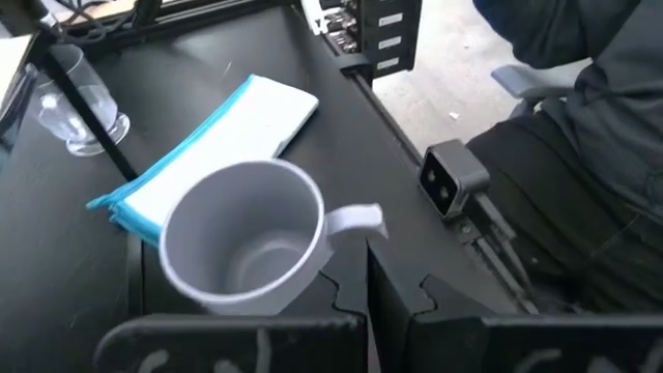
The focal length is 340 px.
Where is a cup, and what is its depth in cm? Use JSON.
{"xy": [244, 248], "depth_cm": 25.2}
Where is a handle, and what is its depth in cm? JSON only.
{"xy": [357, 217], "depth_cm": 18.2}
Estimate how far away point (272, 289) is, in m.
0.157
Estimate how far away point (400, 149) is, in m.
0.325
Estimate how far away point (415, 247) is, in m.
0.260
